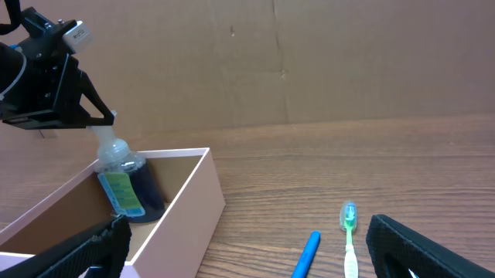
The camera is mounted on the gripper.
**Moving sideways at a steady speed, the green toothbrush located at (348, 211) would exit the picture quickest by heading which way, right or left?**
right

**Tallying items from right to left across the image, does the bottle located at (121, 167) get tallied before the blue pen-like stick located at (313, 240)?**
no

**Would shoving the green toothbrush located at (348, 211) rightward bring it closer to the middle of the picture?**
no

**Is 'go left' good advice for getting the gripper to the blue pen-like stick located at (313, 240), judging by the camera view?**
no

**In standard image coordinates, where y grows downward, which of the green toothbrush located at (348, 211) or the bottle located at (121, 167) has the smaller y value?**
the bottle

**If you slide a sheet of paper up over the printed photo from its bottom edge, which of the bottle located at (121, 167) or the blue pen-like stick located at (313, 240) gets hidden first?**
the blue pen-like stick

